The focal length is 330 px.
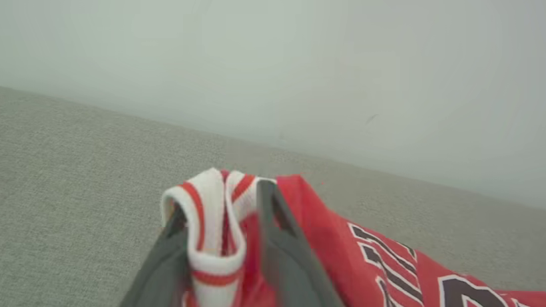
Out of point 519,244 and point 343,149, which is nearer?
point 519,244

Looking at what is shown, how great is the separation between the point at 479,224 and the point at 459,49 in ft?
0.781

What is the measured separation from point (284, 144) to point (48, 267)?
40.3 centimetres

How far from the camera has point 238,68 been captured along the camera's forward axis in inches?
18.43

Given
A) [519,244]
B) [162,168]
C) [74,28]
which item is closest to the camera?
[162,168]

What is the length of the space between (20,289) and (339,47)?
1.445 feet

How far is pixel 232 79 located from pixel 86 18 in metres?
0.218

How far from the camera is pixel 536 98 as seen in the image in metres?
0.510

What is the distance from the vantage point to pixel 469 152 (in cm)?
55.5

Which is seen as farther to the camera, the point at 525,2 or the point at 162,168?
the point at 525,2

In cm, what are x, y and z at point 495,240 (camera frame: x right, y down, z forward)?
(22.8, 9.1, 35.1)

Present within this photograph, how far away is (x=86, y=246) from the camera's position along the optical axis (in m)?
0.194

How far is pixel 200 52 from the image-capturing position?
0.453m

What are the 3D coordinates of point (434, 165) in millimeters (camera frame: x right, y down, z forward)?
(264, 21, 567)

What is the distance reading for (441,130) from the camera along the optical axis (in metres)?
0.532

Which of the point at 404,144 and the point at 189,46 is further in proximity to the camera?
the point at 404,144

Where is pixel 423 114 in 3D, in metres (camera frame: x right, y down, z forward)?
(0.223, -0.057, 0.518)

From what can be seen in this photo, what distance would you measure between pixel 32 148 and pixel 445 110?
21.03 inches

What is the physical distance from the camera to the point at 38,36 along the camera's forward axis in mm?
428

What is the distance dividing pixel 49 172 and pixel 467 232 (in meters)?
0.400

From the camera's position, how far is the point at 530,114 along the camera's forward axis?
0.522 m

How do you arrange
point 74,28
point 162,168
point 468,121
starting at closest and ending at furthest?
point 162,168 → point 74,28 → point 468,121

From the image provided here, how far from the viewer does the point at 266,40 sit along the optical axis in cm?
45.1
